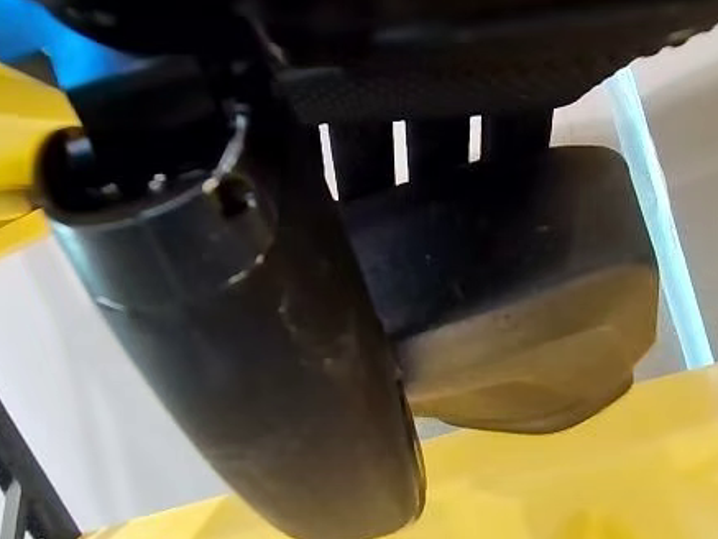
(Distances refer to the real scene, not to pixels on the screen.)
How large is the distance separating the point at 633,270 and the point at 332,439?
0.194ft

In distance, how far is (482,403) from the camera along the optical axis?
0.098 meters

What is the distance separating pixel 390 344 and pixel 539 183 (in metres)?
0.048

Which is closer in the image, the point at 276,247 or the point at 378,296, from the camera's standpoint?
the point at 276,247

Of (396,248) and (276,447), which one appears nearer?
(276,447)

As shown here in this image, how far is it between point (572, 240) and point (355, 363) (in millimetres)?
49

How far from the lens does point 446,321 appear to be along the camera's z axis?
0.086 m

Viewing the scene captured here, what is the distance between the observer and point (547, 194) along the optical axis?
0.100 meters

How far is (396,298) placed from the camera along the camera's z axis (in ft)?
0.302

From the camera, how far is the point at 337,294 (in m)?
0.066

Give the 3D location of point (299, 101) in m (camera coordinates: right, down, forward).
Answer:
(-0.007, -0.021, 0.063)

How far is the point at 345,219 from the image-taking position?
109 mm

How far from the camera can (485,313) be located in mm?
85

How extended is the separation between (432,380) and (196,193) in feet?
0.178

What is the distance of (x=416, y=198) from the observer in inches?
4.34

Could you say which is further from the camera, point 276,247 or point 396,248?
point 396,248

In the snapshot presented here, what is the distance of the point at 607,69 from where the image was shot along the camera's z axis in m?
0.060

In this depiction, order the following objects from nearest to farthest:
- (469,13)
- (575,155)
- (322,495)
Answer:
(469,13) → (322,495) → (575,155)

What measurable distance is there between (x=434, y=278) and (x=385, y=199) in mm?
27

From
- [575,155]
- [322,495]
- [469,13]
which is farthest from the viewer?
[575,155]

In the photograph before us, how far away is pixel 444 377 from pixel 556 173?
0.162ft

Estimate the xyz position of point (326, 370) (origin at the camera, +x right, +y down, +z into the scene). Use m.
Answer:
(-0.004, 0.013, 0.066)

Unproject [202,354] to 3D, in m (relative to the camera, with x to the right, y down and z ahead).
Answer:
(-0.018, 0.010, 0.057)
